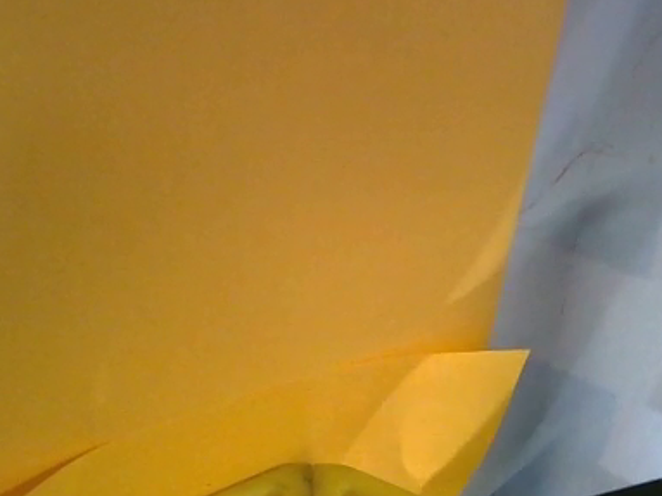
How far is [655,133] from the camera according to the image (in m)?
0.163

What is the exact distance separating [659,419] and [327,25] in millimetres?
247

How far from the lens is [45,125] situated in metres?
0.052

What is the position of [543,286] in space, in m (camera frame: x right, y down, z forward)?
(0.043, 0.008, 0.139)

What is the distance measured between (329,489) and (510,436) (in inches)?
3.11

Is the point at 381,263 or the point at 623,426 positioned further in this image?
the point at 623,426

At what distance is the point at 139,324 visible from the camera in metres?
0.065

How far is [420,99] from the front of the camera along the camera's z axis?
8.7 cm

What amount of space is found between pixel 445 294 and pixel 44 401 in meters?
0.064

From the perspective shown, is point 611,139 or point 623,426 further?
point 623,426

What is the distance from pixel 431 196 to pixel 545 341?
0.221ft

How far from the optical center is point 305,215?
0.078 meters

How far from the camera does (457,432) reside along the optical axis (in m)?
0.118

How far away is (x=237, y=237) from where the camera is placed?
0.071 metres

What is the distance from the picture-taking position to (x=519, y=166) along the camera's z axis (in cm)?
11.3

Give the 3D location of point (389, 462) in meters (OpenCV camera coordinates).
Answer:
(0.009, 0.033, 0.106)

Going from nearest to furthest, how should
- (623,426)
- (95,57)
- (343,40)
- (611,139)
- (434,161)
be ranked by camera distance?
(95,57)
(343,40)
(434,161)
(611,139)
(623,426)

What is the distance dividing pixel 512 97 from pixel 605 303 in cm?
8.6

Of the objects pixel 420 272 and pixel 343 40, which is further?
pixel 420 272

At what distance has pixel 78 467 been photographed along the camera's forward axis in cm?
6.4

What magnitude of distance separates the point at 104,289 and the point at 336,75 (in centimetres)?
3.4

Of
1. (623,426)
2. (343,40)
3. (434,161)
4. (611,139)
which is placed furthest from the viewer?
(623,426)

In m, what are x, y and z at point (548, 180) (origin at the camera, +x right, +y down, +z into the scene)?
(0.040, -0.012, 0.126)
